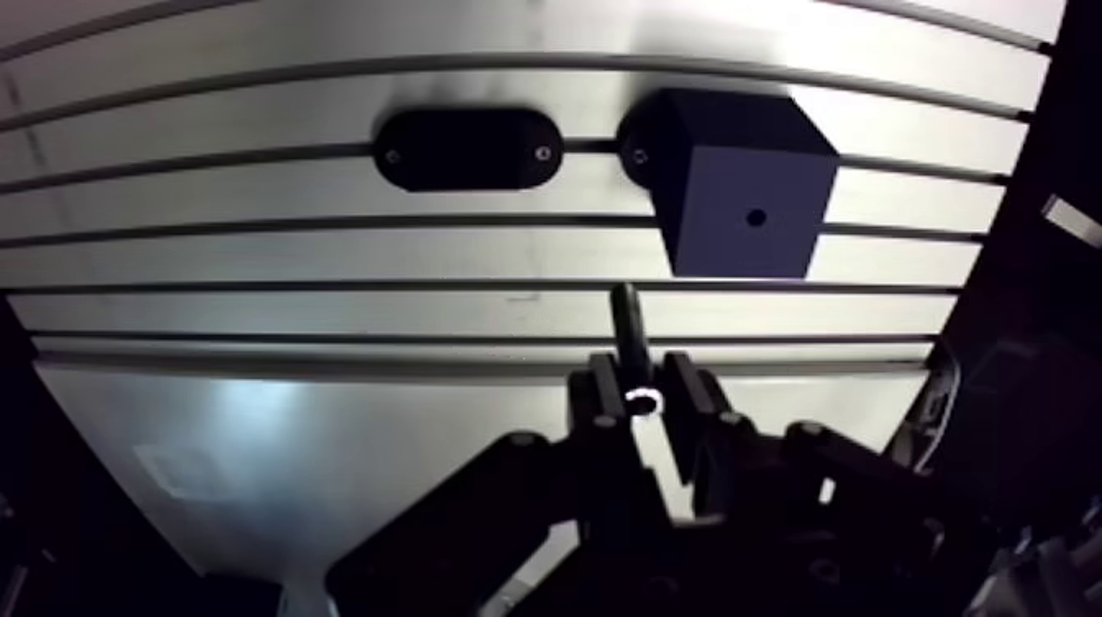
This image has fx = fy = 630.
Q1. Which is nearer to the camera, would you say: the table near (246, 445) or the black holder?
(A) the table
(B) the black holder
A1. (B)

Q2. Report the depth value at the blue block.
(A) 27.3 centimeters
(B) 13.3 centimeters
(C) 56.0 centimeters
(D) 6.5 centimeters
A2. (A)

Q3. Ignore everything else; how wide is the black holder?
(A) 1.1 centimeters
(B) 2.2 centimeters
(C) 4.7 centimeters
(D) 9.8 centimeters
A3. (C)

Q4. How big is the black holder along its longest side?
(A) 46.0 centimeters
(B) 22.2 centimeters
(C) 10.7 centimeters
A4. (C)

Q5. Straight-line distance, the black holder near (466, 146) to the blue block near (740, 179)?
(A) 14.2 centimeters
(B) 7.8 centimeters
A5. (A)

